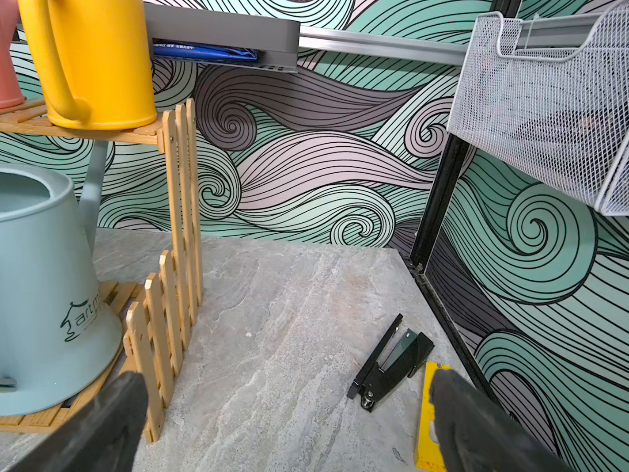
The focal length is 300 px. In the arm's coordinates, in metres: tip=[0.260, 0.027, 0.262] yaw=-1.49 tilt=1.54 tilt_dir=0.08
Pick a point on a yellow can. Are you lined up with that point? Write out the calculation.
Yellow can: at (81, 10)
Spot straight below the gripper: below the image
Error right in the image ≈ -0.164 m
Error up in the image ≈ 0.208 m
Image right, in the arm's axes = (cos(yaw), sin(yaw)) = (cos(-1.49), sin(-1.49)) = (0.081, -0.997)
Image up, in the arm's axes = (-sin(yaw), cos(yaw)) = (0.997, 0.081)
Move = error right × image right + error up × image up = -0.164 × (0.081, -0.997) + 0.208 × (0.997, 0.081) = (0.194, 0.180) m
New position = tip + move = (0.260, 0.027) + (0.194, 0.180) = (0.454, 0.207) m
Length of the move = √(0.194² + 0.180²) = 0.265 m
Lined up (within 0.02 m)? 0.265 ≥ 0.02, so no
